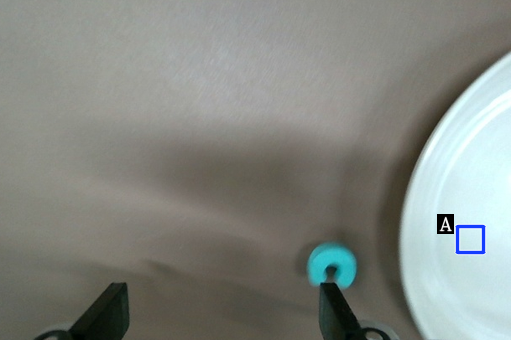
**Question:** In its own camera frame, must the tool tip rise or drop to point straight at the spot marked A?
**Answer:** up

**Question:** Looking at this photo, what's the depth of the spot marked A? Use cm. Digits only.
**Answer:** 17.5

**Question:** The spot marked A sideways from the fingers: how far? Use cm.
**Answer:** right 13.2

